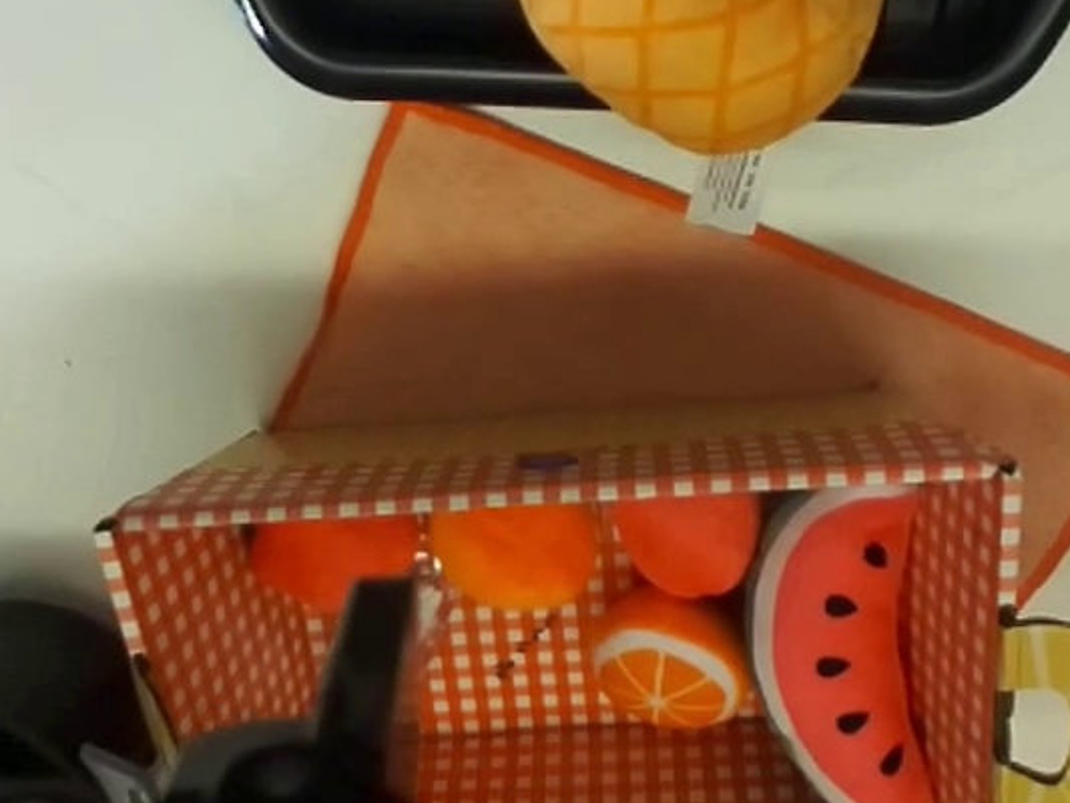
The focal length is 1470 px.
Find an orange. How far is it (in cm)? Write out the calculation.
Location: (669, 651)
Edges: (593, 636), (749, 688)
Apparent size = √((749 − 593)² + (688 − 636)²) = 164 px
Real size ≈ 5.6 cm
Depth = focal length × real size ÷ apparent size = 1470 × 5.6 ÷ 164 = 50.2 cm
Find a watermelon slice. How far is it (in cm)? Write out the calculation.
Location: (830, 577)
Edges: (755, 669), (901, 661)
Apparent size = √((901 − 755)² + (669 − 661)²) = 146 px
Real size ≈ 4.7 cm
Depth = focal length × real size ÷ apparent size = 1470 × 4.7 ÷ 146 = 47.3 cm
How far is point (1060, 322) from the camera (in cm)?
49.4
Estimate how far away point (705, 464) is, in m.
0.423
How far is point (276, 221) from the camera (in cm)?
49.4
